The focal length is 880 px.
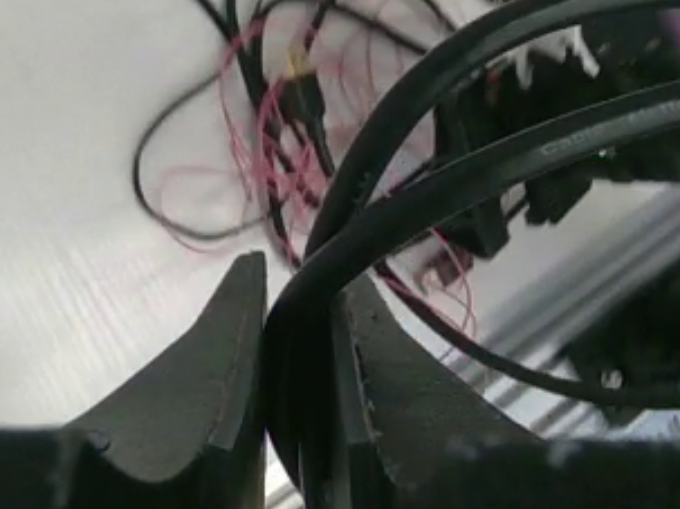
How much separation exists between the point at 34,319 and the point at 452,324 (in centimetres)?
26.6

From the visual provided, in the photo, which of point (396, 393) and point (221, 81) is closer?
point (396, 393)

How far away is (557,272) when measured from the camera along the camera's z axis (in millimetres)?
643

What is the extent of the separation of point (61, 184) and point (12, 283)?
0.062 meters

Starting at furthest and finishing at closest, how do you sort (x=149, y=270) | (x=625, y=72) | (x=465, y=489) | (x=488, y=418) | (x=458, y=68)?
(x=149, y=270), (x=625, y=72), (x=458, y=68), (x=488, y=418), (x=465, y=489)

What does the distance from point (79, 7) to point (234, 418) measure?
490 mm

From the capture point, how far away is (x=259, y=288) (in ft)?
0.405

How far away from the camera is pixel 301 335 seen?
0.115m

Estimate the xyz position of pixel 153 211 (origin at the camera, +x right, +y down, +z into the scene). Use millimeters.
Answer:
(-111, -26, 522)

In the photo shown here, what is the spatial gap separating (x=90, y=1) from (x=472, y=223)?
0.872 ft

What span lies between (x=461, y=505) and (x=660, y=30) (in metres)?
0.369

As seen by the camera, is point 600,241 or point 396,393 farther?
point 600,241

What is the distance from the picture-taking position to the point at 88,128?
0.512 metres

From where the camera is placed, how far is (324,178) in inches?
22.38

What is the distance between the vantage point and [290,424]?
4.75 inches

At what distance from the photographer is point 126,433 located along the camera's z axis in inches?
2.96

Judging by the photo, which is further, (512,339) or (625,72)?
(512,339)

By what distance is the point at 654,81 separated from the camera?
0.378 meters

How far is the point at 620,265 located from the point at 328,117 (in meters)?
0.255

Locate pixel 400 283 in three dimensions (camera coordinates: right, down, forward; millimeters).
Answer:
(39, 18, 575)

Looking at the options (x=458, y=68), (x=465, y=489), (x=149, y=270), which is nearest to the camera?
(x=465, y=489)

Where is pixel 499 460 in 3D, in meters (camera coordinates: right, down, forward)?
(0.006, 0.008, 0.034)

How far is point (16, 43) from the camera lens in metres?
0.500
